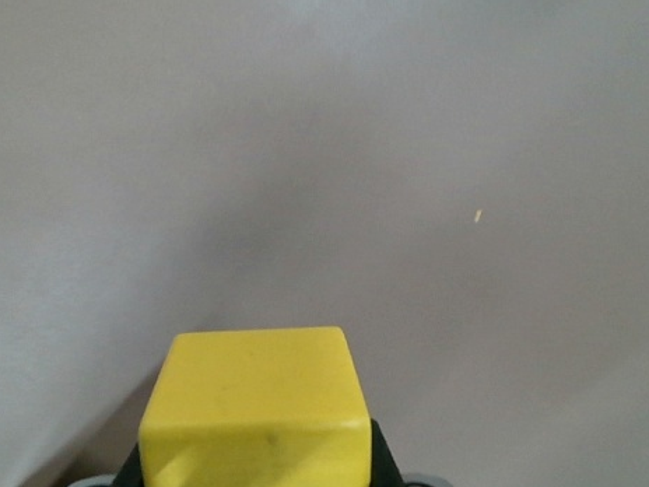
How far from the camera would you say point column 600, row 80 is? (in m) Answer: 0.416 m
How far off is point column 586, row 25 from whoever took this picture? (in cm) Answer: 40.3 cm
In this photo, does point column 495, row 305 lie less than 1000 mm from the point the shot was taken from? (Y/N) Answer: Y
